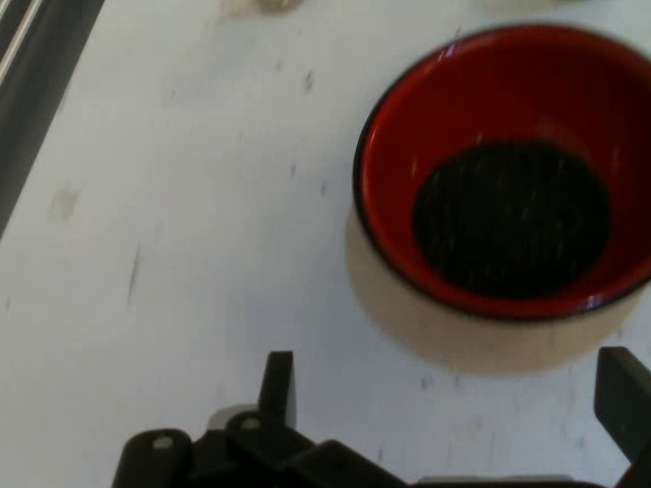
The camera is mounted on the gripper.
The estimated depth of point (586, 358) from the camera is 12.9 in.
Point (317, 227) lies at roughly 15.6 in from the camera.
The range from the camera to point (313, 417) is 13.6 in.
